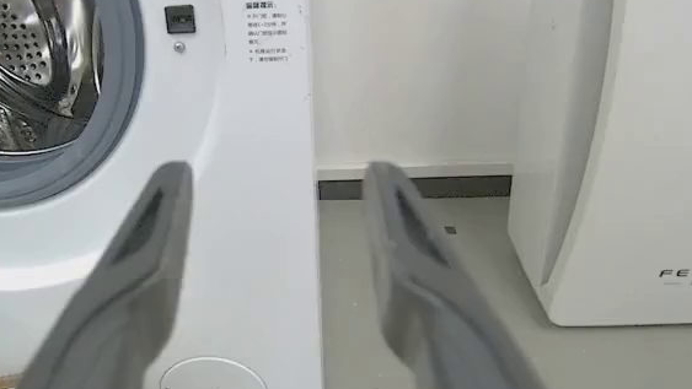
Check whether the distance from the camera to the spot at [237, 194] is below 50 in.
yes
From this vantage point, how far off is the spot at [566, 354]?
It's 31.8 in away.
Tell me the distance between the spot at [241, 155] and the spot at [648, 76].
Just about 16.4 in.
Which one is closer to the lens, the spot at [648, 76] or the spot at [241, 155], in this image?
The spot at [241, 155] is nearer the lens.
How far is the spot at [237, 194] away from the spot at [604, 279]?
Approximately 19.6 in.
